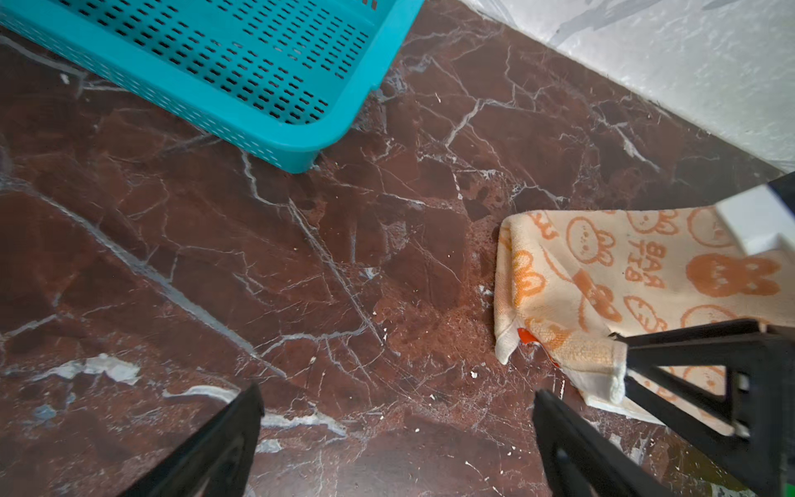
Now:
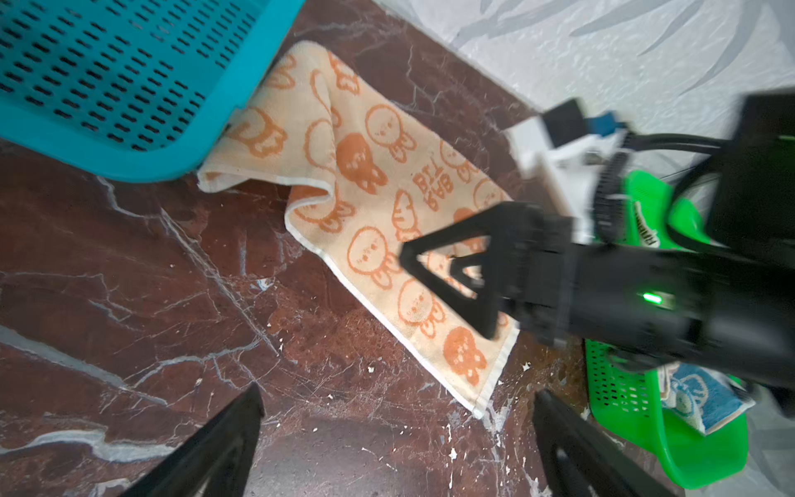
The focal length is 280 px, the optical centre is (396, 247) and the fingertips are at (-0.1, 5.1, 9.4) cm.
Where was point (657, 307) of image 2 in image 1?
out of view
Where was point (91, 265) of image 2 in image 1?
[236, 244]
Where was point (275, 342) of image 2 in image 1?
[379, 331]
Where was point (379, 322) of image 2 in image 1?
[484, 325]
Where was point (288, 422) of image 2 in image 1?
[391, 416]
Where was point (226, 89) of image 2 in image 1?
[364, 74]
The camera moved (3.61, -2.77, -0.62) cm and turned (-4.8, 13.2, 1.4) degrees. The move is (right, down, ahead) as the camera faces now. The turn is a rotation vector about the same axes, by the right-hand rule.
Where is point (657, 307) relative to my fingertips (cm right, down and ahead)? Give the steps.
In image 1: out of view, so can't triangulate
Depth: about 13.7 cm
Right of the camera = (x - centre x) * depth / focal length = (657 - 396) * 13.7 / 280 = 12.8 cm
Down from the camera = (y - centre y) * depth / focal length = (307 - 247) * 13.7 / 280 = 2.9 cm
Offset = (right, down, depth) - fingertips = (12.8, 2.9, 13.7) - (-0.1, 5.1, 9.4) = (12.9, -2.2, 4.3) cm
Would closing now pinch that exact spot? no
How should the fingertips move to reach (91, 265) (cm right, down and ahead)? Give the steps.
In image 1: (236, 244)
Lens distortion: small
With the camera's turn undone = (236, 244) rotated by (4.8, -13.2, -1.4) degrees = (134, 223)
Shift in x = 134 - 91 = 43 px
Pixels from centre = 134 - 396 = -262 px
Depth = (focal length * move right - pixels from centre * move ahead) / shift = (280 * 3.61 - (-262) * (-0.62)) / 43 = (1010.8 - 162.44) / 43 = 848.36 / 43 = 19.7 cm
Right of the camera: about -21.6 cm
Down from the camera: about 1.2 cm
Offset = (right, down, depth) - fingertips = (-21.6, 1.2, 19.7) - (-0.1, 5.1, 9.4) = (-21.5, -3.9, 10.3) cm
Would closing now pinch that exact spot? no
